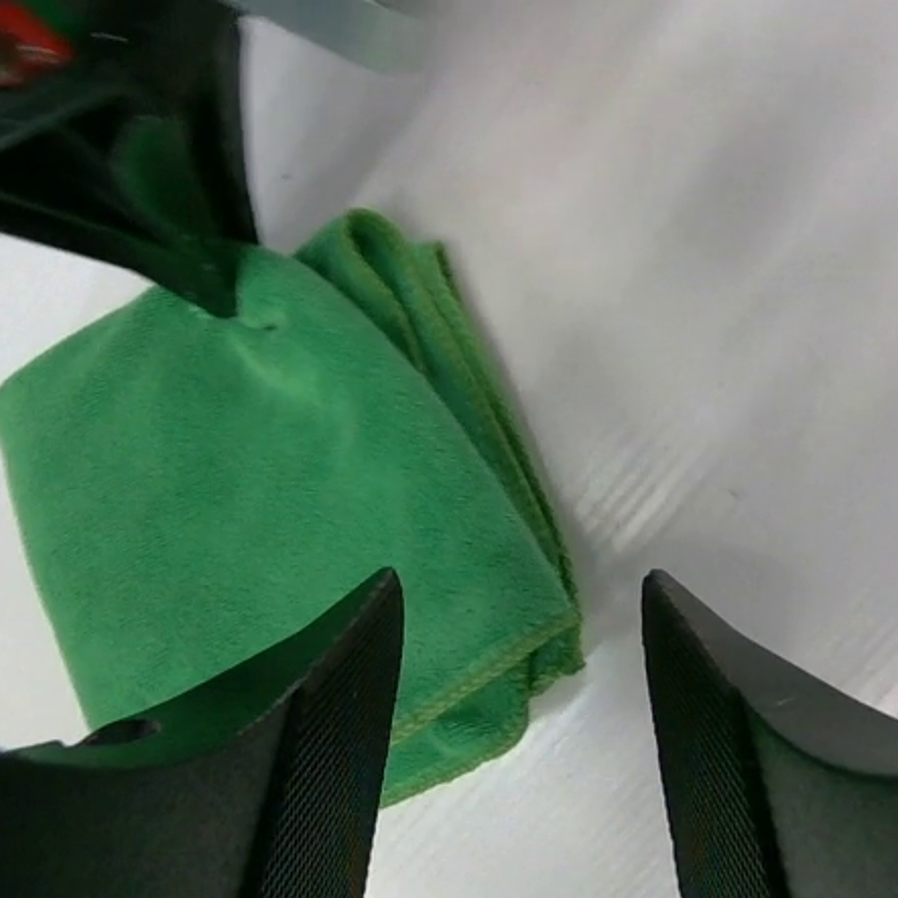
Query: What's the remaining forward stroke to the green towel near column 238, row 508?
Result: Something like 5.3cm.
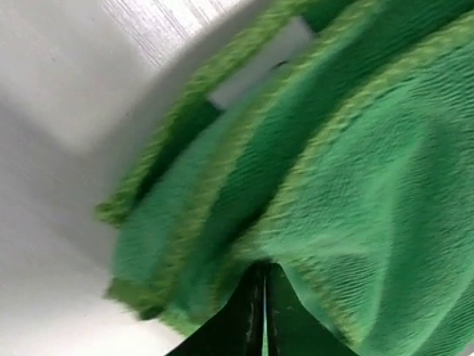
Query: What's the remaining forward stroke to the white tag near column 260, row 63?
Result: Something like 1.5cm.
